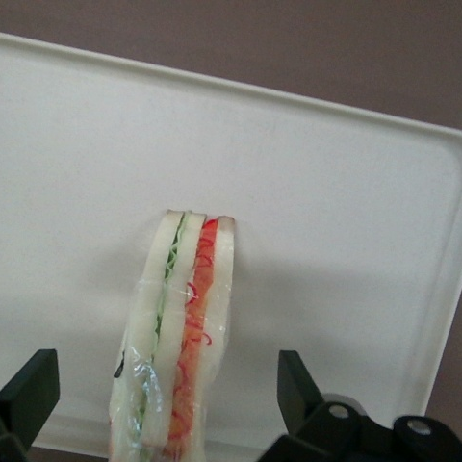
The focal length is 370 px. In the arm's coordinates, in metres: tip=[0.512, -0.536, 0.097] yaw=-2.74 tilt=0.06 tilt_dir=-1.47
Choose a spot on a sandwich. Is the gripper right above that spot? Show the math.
Sandwich: pixel (174, 337)
Going straight down, the gripper lands at: (173, 334)
Gap right in the image ≈ 0.001 m
Gap up in the image ≈ -0.001 m
Image right, in the arm's axes = (cos(yaw), sin(yaw)) = (cos(-2.74), sin(-2.74)) = (-0.920, -0.391)
Image up, in the arm's axes = (-sin(yaw), cos(yaw)) = (0.391, -0.920)
Move = gap right × image right + gap up × image up = 0.001 × (-0.920, -0.391) + (-0.001) × (0.391, -0.920) = (-0.001, 0.001) m
New position = tip + move = (0.512, -0.536) + (-0.001, 0.001) = (0.511, -0.535) m
Distance to move = √((-0.001)² + 0.001²) = 0.001 m
Lined up (within 0.02 m)? 0.001 < 0.02, so yes
